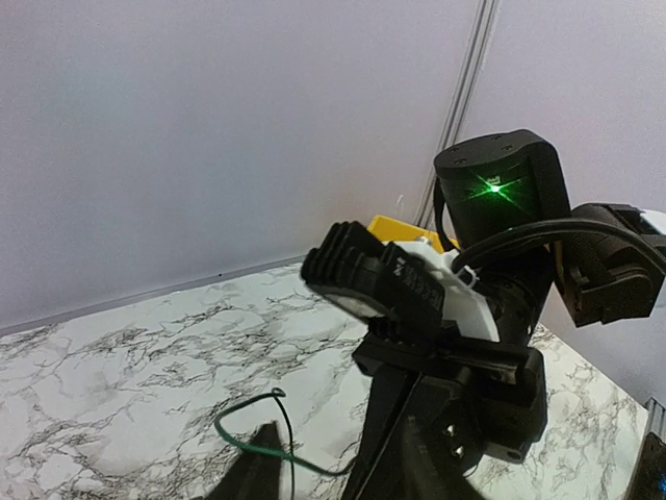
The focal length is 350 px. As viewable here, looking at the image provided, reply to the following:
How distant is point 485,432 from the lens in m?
0.149

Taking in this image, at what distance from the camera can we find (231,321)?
51.3 centimetres

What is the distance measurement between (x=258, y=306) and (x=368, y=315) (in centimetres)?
44.8

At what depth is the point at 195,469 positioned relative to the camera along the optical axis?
0.311m

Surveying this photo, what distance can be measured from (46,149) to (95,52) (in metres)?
0.136

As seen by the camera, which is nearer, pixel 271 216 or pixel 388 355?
pixel 388 355

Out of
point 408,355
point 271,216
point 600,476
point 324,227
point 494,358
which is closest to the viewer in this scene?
point 494,358

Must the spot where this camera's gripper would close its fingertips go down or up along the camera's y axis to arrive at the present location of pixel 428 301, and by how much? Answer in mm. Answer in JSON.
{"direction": "up", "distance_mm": 37}

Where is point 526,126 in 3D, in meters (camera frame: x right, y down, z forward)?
(0.403, -0.282, 0.652)

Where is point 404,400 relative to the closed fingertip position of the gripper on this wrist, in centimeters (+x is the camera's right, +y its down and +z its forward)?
(2.9, 1.3, 5.8)

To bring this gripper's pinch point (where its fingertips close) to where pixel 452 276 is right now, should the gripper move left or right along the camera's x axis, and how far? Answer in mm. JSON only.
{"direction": "right", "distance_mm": 44}

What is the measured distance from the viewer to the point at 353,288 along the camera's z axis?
0.360 ft

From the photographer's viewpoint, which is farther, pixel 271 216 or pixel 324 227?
pixel 324 227

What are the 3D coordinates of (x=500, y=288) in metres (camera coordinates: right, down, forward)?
(0.091, 0.018, 0.186)

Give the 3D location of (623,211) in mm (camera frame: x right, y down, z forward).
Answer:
(205, -32, 195)

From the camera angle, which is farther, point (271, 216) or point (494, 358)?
point (271, 216)

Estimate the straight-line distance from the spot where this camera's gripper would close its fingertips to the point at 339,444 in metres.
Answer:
0.331

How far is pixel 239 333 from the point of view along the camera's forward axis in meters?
0.496

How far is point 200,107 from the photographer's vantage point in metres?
0.435

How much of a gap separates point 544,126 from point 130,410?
868 mm

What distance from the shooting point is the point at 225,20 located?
383 millimetres

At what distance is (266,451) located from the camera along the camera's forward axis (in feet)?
0.287

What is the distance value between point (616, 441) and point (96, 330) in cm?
85.0

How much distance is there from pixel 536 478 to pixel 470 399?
0.381 m

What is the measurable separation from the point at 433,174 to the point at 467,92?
22.8cm

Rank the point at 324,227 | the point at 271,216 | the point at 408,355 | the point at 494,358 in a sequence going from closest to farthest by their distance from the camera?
the point at 494,358
the point at 408,355
the point at 271,216
the point at 324,227

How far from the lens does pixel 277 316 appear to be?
0.543m
